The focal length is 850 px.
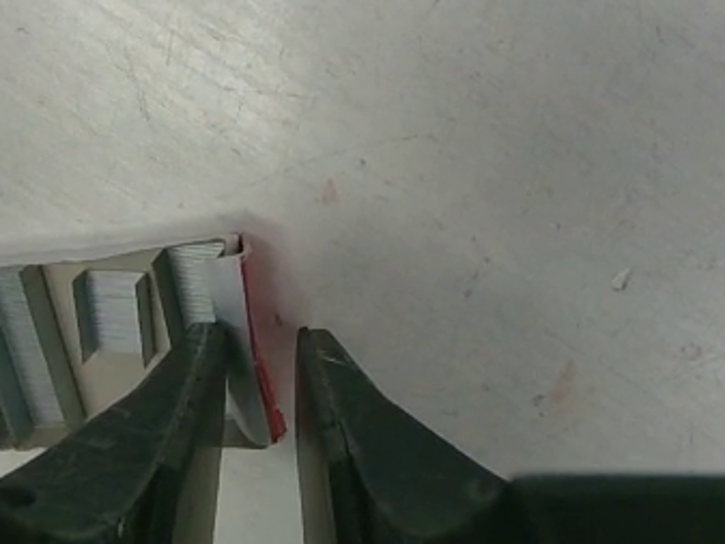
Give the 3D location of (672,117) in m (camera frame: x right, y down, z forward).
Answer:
(0.047, -0.024, 0.134)

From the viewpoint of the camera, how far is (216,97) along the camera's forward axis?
0.457 ft

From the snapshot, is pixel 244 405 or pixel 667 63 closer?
pixel 667 63

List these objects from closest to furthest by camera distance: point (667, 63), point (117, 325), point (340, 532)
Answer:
point (340, 532)
point (667, 63)
point (117, 325)

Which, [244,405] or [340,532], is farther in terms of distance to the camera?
[244,405]

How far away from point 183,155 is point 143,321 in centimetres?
3.2

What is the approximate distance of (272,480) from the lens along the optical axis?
0.17 m

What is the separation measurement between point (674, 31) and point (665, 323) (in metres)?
0.05

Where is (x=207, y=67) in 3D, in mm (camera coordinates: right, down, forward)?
(-26, -34, 137)

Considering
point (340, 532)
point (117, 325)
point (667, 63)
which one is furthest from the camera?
point (117, 325)

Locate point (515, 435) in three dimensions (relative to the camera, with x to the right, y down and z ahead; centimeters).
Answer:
(2.7, 3.0, 15.9)

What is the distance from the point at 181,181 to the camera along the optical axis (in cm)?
14.6

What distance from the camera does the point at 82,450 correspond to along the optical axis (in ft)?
0.28

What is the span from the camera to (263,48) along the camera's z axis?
135 mm

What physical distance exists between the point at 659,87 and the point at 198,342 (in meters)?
0.08

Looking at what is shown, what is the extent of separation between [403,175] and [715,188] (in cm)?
4.8

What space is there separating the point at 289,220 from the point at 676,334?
6.8 cm

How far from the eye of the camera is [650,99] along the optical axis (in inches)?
5.24

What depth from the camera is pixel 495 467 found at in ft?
0.53

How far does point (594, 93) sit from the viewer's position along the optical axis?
134 millimetres

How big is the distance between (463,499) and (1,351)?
11.2cm

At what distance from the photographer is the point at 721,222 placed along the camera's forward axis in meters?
0.14

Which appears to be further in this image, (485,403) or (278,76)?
(485,403)
